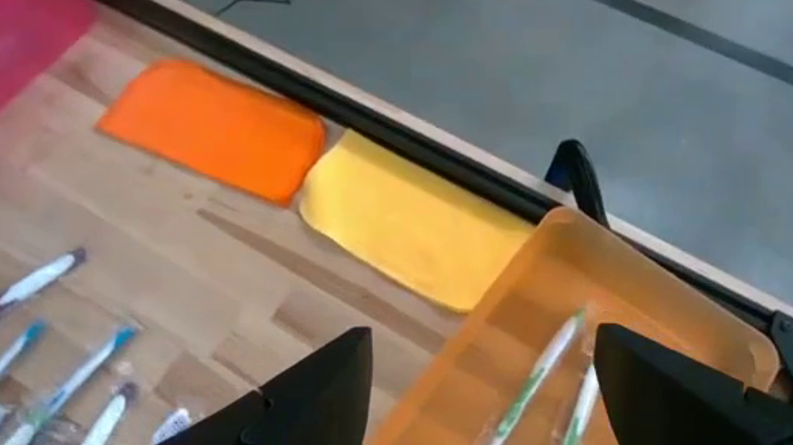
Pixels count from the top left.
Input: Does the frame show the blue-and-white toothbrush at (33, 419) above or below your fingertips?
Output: Below
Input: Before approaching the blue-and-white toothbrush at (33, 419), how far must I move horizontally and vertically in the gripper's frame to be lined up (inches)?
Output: Left: 12 in / down: 7 in
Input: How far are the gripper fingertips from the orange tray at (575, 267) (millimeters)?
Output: Approximately 311 mm
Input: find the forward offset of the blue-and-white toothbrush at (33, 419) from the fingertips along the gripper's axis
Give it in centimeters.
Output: Approximately 20 cm
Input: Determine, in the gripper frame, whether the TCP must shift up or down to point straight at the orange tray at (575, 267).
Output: Down
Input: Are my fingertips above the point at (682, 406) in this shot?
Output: Yes
